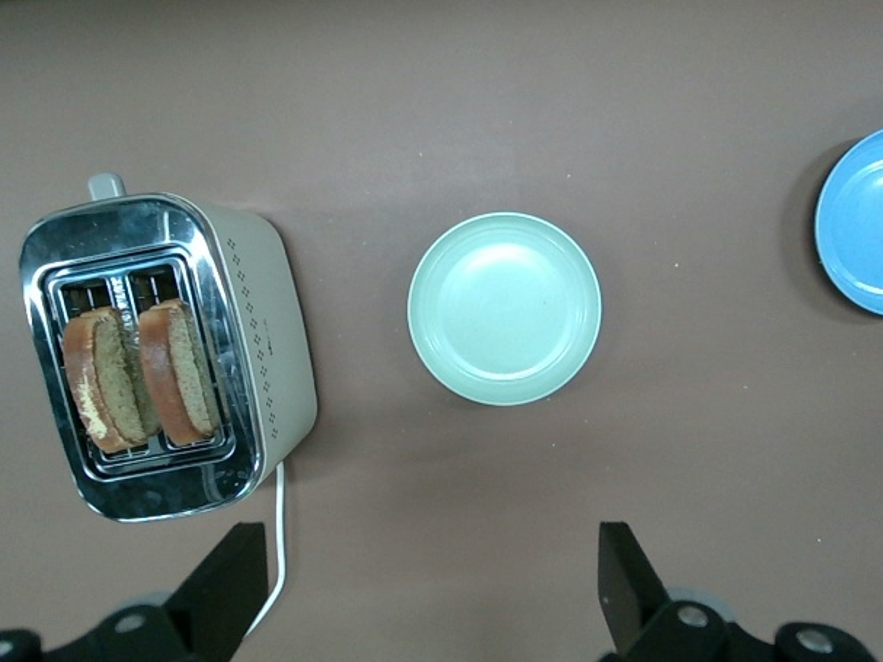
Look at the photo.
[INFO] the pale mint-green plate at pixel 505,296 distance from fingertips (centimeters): 44
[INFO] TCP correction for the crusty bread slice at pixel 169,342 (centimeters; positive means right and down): -20, -3
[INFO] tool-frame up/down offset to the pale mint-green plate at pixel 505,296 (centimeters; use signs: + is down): -5
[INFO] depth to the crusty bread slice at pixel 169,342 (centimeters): 38
